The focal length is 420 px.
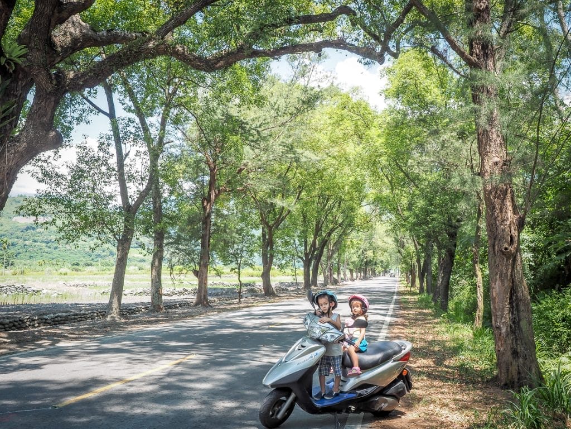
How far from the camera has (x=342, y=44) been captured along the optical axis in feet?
37.2

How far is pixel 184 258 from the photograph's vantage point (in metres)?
29.3

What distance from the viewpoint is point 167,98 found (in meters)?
19.2

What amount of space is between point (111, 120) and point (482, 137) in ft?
47.8

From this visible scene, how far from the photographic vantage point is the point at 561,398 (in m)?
5.05

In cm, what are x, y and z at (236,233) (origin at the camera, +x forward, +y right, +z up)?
(2934, -339, -134)

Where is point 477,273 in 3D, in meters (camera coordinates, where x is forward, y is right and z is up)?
(12.48, 5.66, -1.74)

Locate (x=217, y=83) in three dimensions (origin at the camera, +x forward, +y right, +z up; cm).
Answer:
(1534, -246, 475)

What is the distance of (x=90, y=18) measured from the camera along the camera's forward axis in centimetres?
1511

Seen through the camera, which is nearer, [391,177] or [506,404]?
[506,404]

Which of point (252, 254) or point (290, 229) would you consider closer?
point (252, 254)

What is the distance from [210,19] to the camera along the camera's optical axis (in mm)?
13359

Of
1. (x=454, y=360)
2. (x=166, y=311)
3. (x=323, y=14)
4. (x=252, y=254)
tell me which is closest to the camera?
(x=454, y=360)

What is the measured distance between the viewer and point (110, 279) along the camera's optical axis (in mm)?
68500

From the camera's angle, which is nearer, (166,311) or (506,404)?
(506,404)

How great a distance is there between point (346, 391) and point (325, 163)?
1129 inches

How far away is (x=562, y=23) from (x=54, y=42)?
9831 millimetres

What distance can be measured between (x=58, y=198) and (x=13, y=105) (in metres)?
8.01

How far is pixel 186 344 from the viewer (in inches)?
395

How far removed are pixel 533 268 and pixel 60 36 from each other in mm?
13721

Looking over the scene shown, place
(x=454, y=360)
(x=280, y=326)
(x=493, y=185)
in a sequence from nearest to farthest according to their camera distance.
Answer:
(x=493, y=185)
(x=454, y=360)
(x=280, y=326)

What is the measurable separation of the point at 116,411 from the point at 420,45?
8406 mm

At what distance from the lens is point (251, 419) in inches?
198
